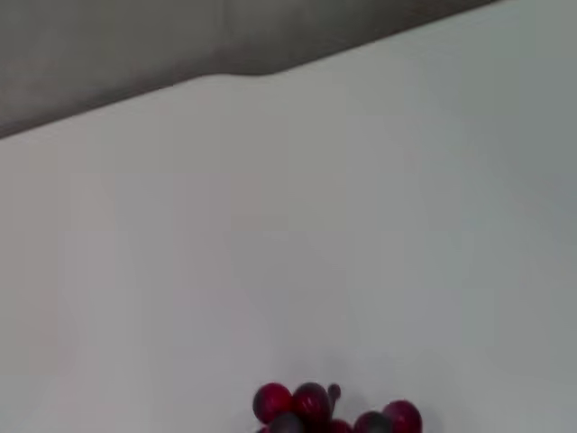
Question: Tell me how far into the scene the point at (529, 161) sits, measured from the camera. Answer in m.
Answer: 0.370

Question: camera to the point at (370, 217) distance pls
Answer in m.
Answer: 0.353

Question: Where along the depth axis is the point at (544, 191), counting from the camera? Answer in m.
Answer: 0.354

Question: Estimate depth: the point at (247, 118). Answer in m.
Answer: 0.422

Question: What's the z-distance of the point at (558, 151) from the camera? Answer in m.
Answer: 0.376

Question: Looking at this photo, what's the depth of the point at (418, 373)? Answer in m.
Answer: 0.289

